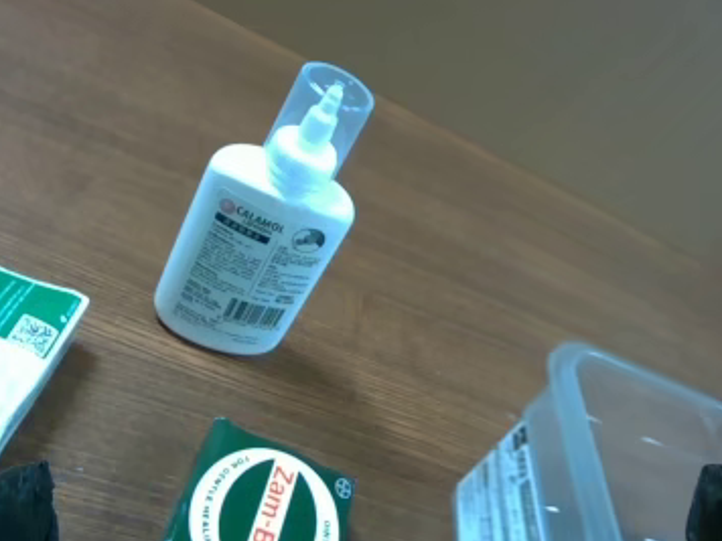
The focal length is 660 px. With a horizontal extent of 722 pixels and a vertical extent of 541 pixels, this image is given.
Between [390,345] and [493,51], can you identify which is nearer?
[390,345]

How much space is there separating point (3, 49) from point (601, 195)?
537mm

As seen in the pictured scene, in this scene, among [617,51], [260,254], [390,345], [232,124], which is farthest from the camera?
[617,51]

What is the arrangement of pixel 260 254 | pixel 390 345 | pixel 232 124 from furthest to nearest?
pixel 232 124
pixel 390 345
pixel 260 254

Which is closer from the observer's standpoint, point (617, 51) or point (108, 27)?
point (108, 27)

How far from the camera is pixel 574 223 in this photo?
61.7cm

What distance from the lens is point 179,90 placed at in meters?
0.458

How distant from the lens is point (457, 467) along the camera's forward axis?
13.05 inches

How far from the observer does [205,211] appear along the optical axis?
0.873 ft

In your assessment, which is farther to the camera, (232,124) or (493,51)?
(493,51)

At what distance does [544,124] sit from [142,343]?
0.459 metres

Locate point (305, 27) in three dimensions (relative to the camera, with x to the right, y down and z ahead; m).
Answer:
(-0.049, -0.215, 0.580)

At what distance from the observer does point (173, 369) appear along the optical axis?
0.962 feet

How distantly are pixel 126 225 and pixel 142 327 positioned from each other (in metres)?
0.067

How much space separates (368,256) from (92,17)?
10.48 inches

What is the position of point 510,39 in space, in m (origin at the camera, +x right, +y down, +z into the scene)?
(0.132, -0.204, 0.577)

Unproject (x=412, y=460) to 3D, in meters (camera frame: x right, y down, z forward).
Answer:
(0.025, 0.093, 0.320)

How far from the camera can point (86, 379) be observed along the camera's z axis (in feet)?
0.885

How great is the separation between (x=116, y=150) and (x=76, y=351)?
148mm

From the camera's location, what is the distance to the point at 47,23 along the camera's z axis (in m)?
0.441

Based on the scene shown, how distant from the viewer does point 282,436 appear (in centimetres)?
29.5

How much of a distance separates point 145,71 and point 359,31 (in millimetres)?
208

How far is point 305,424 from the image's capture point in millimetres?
306
